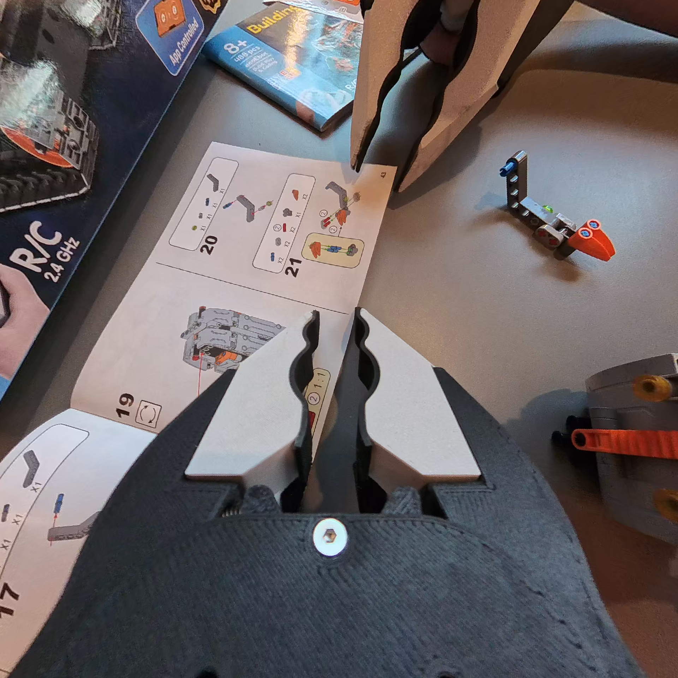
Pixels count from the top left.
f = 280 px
Query: Which is at a greater distance from the camera, point column 515, row 417 or point column 621, row 53? Answer in a sentence.
Result: Ranking point column 515, row 417 and point column 621, row 53 by depth, the farther comes out as point column 621, row 53.
Query: Of the two, point column 220, row 61 and point column 461, row 256, which one is farther back? Answer in a sentence.
Result: Between point column 220, row 61 and point column 461, row 256, the more distant from the lens is point column 220, row 61.
Query: Depth-wise, which is further back, point column 126, row 263 or point column 325, row 657? Answer in a sentence.
Result: Comparing point column 126, row 263 with point column 325, row 657, the object at greater depth is point column 126, row 263.
Query: Estimate the distance from the camera to point column 489, row 216. Answer in m. Answer in a sentence.
Result: From the lens, point column 489, row 216 is about 0.178 meters away.
Query: Can you estimate how far point column 126, row 263 is from point column 621, row 53 (m)? Answer in a sentence.
Result: Measured point to point, point column 621, row 53 and point column 126, row 263 are 0.392 meters apart.
Query: Distance of point column 489, row 216 relative to point column 515, row 417 (m)? Answer in a sentence.
Result: The distance separating point column 515, row 417 and point column 489, row 216 is roughly 0.121 meters.
